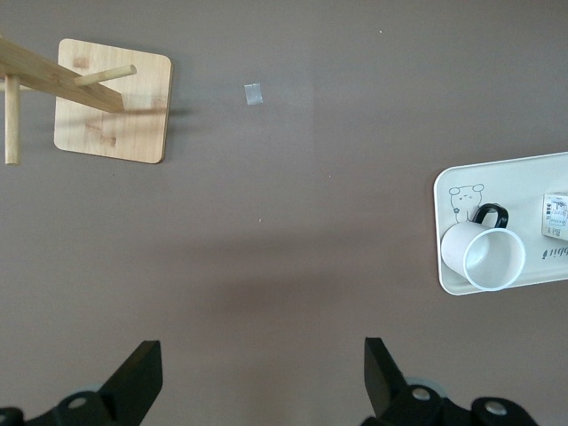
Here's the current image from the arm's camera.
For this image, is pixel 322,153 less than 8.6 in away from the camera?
no
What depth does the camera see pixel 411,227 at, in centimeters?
57.0 cm or so.
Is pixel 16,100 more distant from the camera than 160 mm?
yes
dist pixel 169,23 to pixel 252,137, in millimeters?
I'd say 203 mm.
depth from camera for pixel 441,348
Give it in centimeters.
Estimated at 60.5 cm.
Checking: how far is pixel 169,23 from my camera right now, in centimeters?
50.4 cm.
